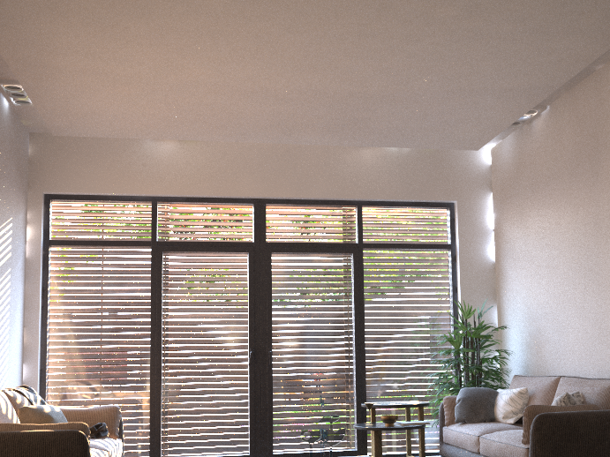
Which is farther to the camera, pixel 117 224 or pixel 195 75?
pixel 117 224

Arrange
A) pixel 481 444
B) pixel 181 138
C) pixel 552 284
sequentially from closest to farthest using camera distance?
1. pixel 481 444
2. pixel 552 284
3. pixel 181 138

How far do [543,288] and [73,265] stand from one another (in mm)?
4926

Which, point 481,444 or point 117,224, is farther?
point 117,224

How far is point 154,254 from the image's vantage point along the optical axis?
8.58 m

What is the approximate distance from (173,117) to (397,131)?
2.24 metres

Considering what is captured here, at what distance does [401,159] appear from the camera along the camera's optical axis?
29.7 feet

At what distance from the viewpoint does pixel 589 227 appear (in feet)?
22.2

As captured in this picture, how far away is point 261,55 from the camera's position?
20.1ft

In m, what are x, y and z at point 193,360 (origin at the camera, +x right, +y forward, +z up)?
(-1.20, 8.52, -1.43)

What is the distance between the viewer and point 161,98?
279 inches

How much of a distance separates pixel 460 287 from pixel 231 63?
402 cm

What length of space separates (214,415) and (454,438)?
2.77 m

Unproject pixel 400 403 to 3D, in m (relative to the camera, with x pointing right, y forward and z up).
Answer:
(0.99, 7.99, -1.82)

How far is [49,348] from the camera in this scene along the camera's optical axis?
8352 mm

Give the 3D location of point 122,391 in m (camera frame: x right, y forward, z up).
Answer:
(-1.94, 8.36, -1.73)

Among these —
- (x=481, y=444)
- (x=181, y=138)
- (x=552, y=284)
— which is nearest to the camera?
(x=481, y=444)

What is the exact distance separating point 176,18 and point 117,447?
11.4 feet

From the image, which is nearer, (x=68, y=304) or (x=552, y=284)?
(x=552, y=284)

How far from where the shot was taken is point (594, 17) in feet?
17.7

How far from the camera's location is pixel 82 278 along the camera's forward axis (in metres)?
8.51

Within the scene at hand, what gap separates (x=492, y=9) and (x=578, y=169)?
7.52ft

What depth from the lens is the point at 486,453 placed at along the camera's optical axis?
20.2 feet
